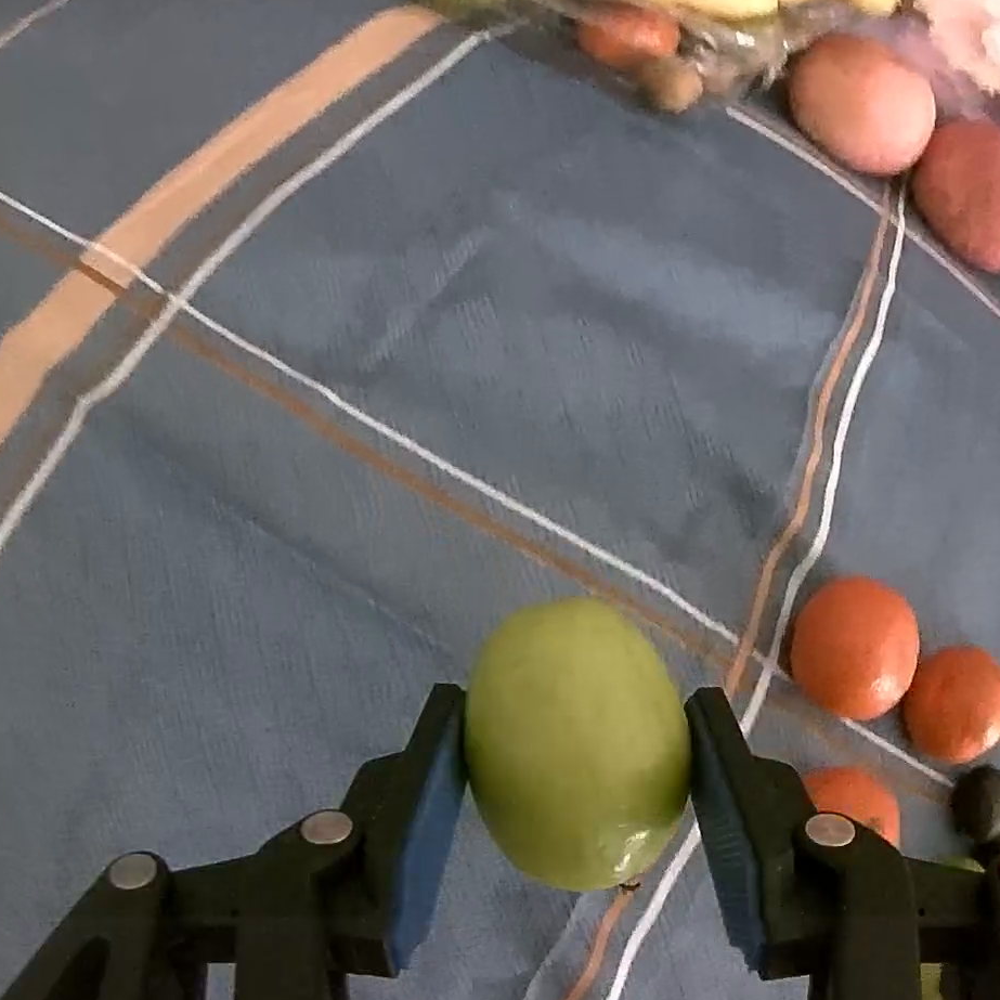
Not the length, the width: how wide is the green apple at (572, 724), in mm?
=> Around 35 millimetres across.
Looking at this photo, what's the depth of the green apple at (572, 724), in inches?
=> About 3.7 inches from the camera.
